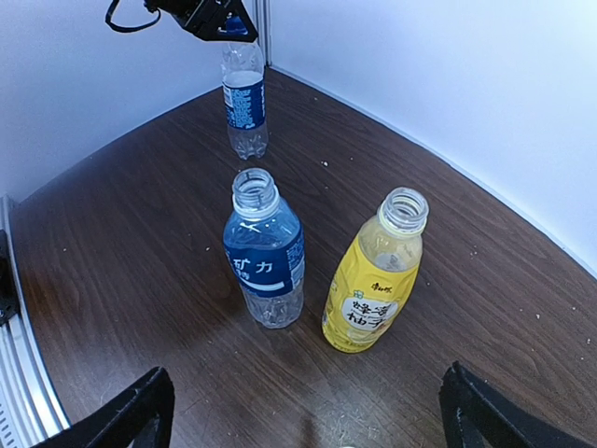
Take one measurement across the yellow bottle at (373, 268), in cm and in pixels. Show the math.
Real size: about 5.7 cm
Opposite edges: (345, 254), (412, 288)
Apparent size = sqrt((412 - 345)^2 + (288 - 254)^2) = 75 px
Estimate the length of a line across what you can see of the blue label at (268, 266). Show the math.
Real size: about 5.7 cm
Opposite edges: (235, 274), (304, 258)
Apparent size = sqrt((304 - 235)^2 + (274 - 258)^2) = 71 px
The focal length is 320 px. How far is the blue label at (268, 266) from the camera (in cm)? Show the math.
Distance = focal length * real size / apparent size = 320 * 5.7 / 71 = 25.7 cm
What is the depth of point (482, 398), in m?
0.067
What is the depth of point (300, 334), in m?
0.345
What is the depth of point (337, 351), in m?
0.333
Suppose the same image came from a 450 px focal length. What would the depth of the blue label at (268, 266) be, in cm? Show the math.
Distance = focal length * real size / apparent size = 450 * 5.7 / 71 = 36.1 cm
